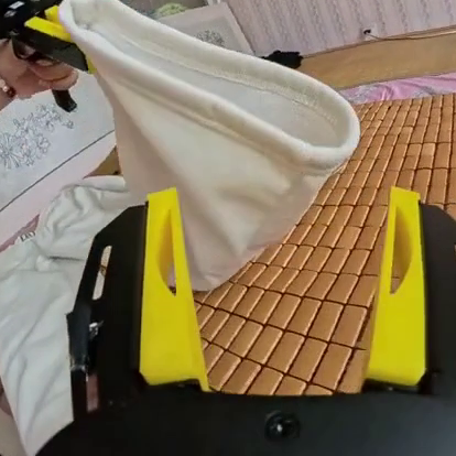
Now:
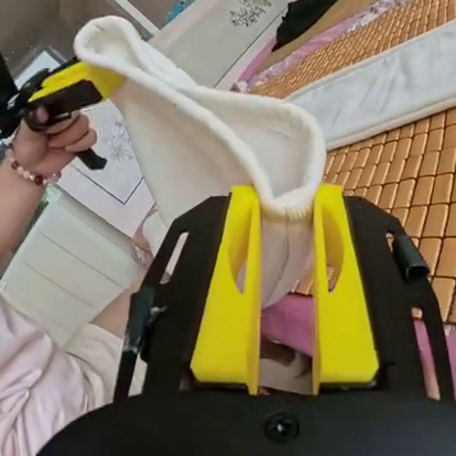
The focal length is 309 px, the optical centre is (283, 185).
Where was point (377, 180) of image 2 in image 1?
hidden
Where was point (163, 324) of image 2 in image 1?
on the gripper
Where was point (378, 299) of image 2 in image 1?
on the gripper
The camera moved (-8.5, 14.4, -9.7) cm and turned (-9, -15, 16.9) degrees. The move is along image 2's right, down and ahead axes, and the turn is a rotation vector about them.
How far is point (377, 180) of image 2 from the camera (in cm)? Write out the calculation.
Same point in image 1: hidden, so can't triangulate
Depth ≈ 38.6 cm
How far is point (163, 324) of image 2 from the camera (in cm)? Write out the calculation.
Same point in image 1: it moves with the camera, so can't triangulate
Depth ≈ 6.7 cm
